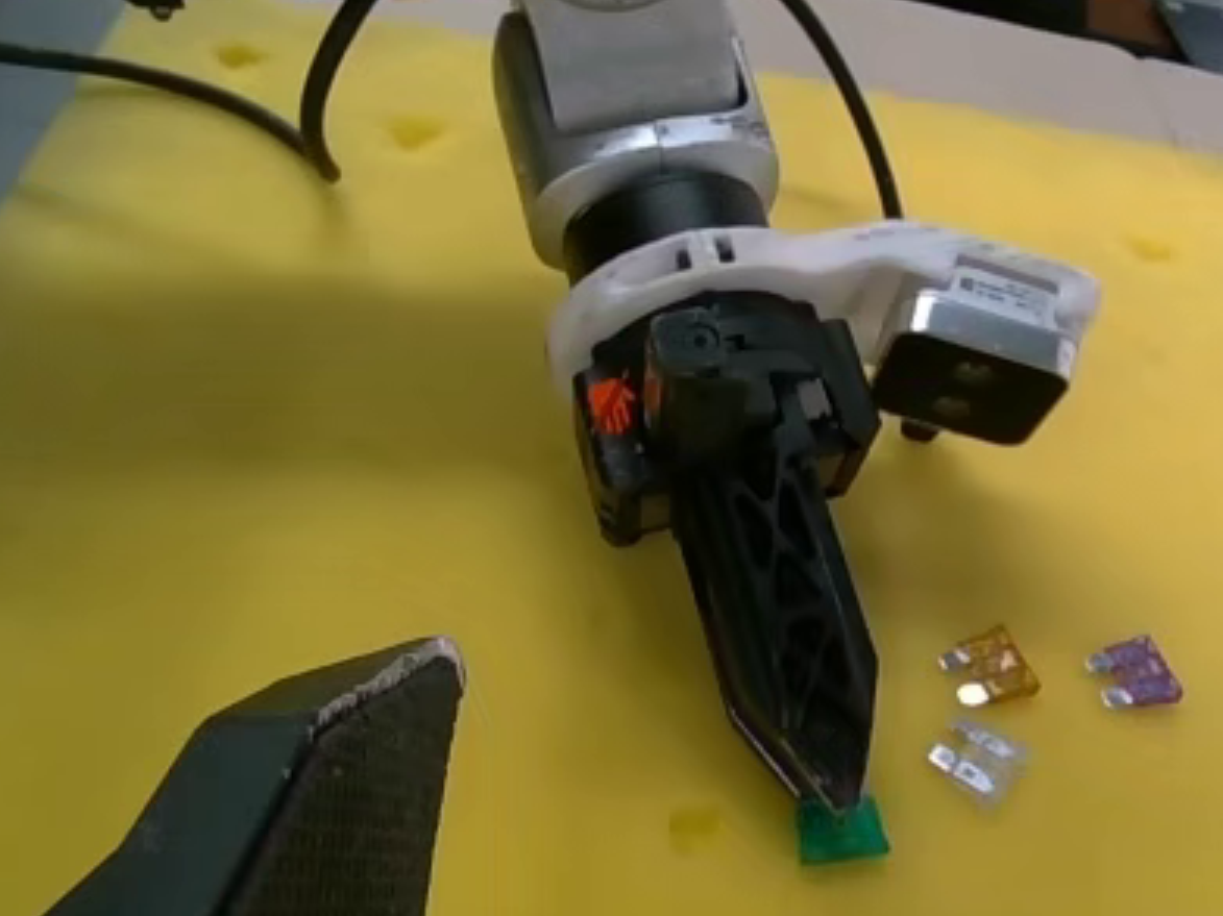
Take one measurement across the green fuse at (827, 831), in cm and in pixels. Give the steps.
Physical span ~ 1.7 cm
Edges: (798, 834), (879, 826)
Apparent span = sqrt((879 - 798)**2 + (834 - 826)**2) = 81 px
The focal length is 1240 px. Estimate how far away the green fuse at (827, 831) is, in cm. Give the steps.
Depth = focal length * physical span / apparent span = 1240 * 1.7 / 81 = 26.0 cm
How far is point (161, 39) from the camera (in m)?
0.370
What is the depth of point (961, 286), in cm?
26.8
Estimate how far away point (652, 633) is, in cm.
27.2
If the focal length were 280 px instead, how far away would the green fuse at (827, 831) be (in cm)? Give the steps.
Depth = focal length * physical span / apparent span = 280 * 1.7 / 81 = 5.9 cm
